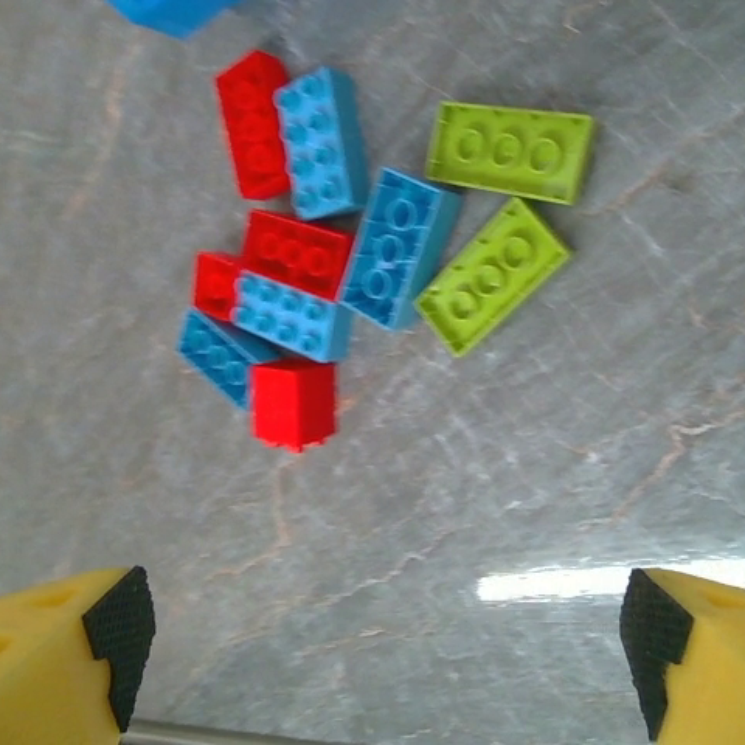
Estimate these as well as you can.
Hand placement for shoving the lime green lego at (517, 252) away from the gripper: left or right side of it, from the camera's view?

Left

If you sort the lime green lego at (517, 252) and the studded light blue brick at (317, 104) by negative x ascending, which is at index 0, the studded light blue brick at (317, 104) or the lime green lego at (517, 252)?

The lime green lego

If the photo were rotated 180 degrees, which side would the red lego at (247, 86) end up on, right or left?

Right

